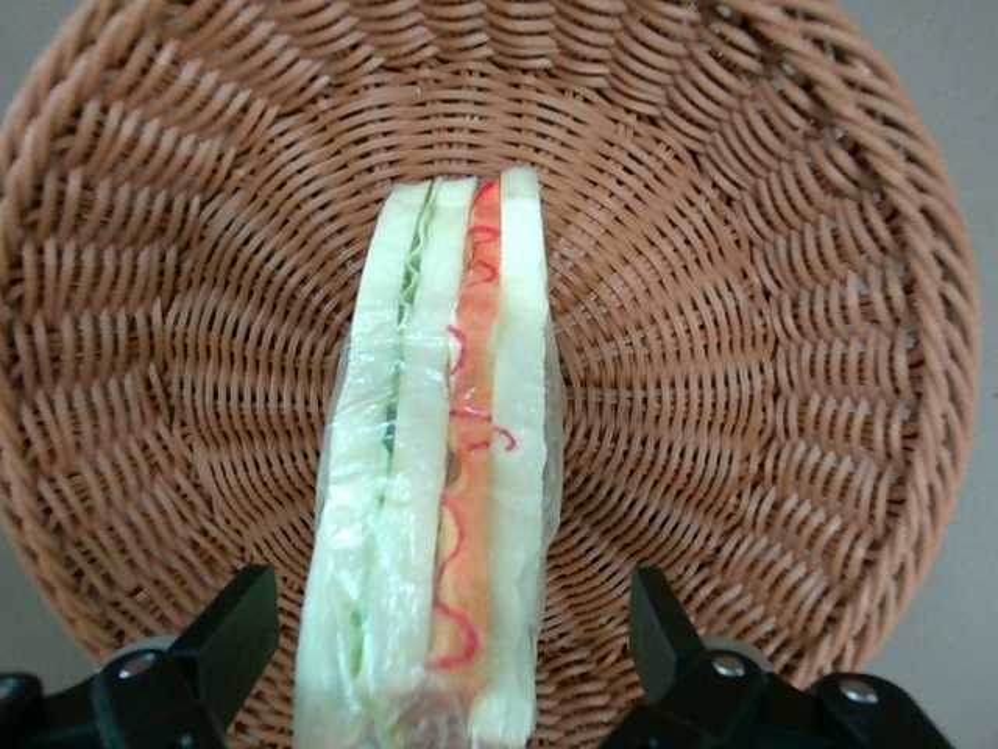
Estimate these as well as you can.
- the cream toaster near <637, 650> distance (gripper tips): Not found
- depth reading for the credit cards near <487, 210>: Not in view
